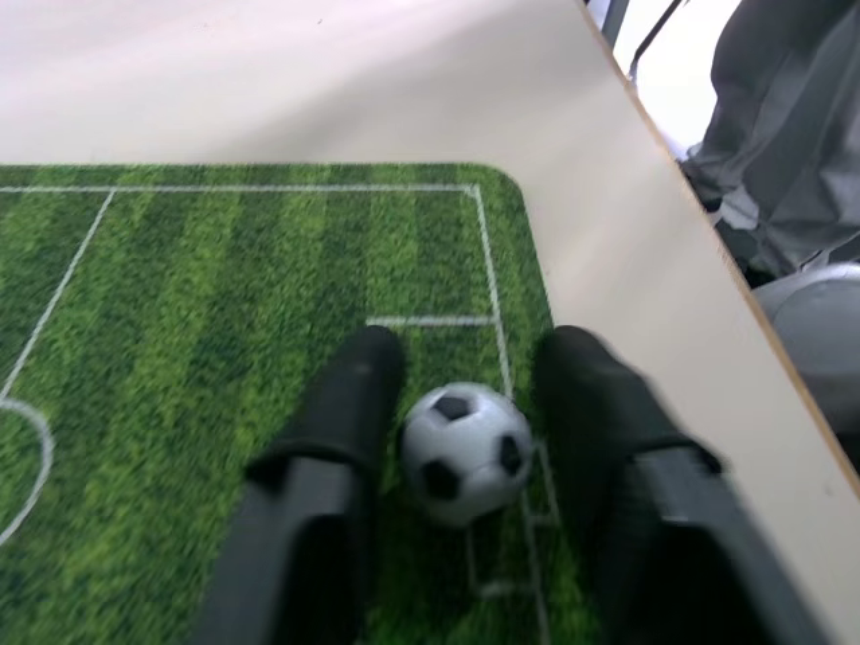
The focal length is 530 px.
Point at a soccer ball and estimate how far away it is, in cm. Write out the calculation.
Position in the image: (464, 449)
Opposite edges: (434, 389), (496, 509)
Size in the image = √((496 - 434)² + (509 - 389)²) = 135 px
Real size ≈ 2.1 cm
Distance from the camera = focal length × real size / size in the image = 530 × 2.1 / 135 = 8.2 cm
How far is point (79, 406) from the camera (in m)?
0.11
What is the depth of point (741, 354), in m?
0.13
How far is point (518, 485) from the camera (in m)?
0.08
